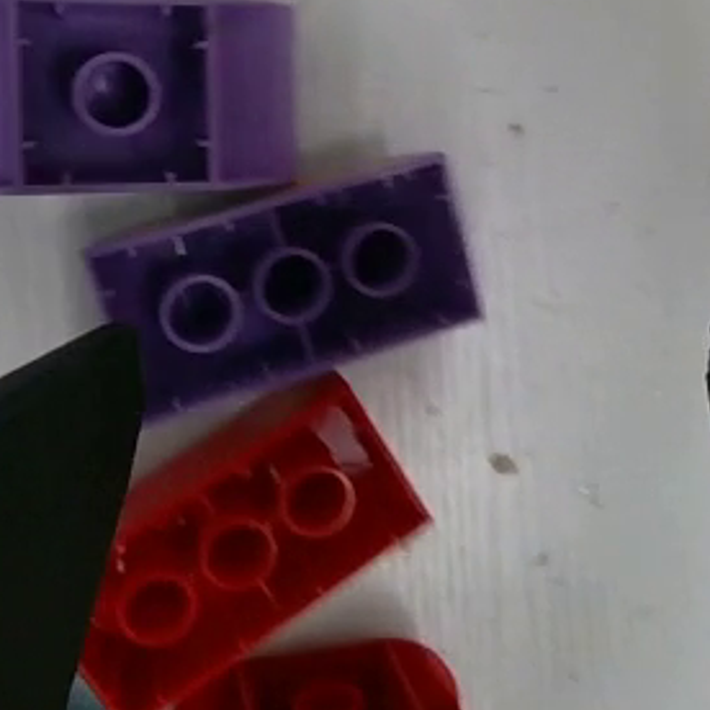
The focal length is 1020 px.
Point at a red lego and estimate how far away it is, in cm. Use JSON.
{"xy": [291, 500], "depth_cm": 18.2}
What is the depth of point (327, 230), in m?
0.180
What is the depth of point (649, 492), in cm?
22.9
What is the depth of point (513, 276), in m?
0.213
